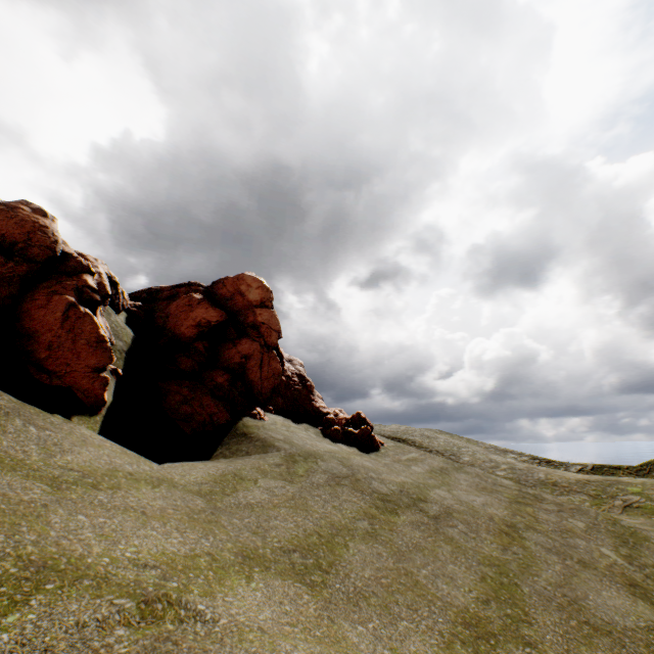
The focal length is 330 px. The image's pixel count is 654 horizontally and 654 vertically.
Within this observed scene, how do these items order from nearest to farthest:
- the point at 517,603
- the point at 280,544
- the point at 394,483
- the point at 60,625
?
the point at 60,625
the point at 280,544
the point at 517,603
the point at 394,483

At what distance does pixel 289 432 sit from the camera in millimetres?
14922

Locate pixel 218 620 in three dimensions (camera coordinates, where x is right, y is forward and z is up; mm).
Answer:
(-1314, 3947, -3546)

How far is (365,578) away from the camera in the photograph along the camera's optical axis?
260 inches

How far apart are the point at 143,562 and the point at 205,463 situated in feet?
19.9

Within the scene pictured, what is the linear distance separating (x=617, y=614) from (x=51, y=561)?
11695 millimetres

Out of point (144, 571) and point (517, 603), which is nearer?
point (144, 571)

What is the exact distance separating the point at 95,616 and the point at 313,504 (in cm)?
645

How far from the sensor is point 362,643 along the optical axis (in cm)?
485

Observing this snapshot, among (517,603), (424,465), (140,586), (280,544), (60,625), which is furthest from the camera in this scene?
(424,465)

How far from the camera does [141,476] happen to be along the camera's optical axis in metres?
7.46

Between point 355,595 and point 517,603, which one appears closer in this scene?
point 355,595

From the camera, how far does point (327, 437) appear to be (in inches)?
663

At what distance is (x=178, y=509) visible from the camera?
6.59 metres

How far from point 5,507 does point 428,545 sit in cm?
898

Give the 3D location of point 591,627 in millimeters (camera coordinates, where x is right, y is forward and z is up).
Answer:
(5794, 7172, -6600)

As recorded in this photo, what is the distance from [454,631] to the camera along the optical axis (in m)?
5.93

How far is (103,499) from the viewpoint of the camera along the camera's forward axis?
583 cm

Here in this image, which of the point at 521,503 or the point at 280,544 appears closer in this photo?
the point at 280,544

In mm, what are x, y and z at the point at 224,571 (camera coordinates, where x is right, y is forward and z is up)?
(-1626, 5176, -3874)

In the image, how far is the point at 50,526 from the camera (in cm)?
443

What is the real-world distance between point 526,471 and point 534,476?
1.11m

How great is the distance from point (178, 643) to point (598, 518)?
52.5 ft
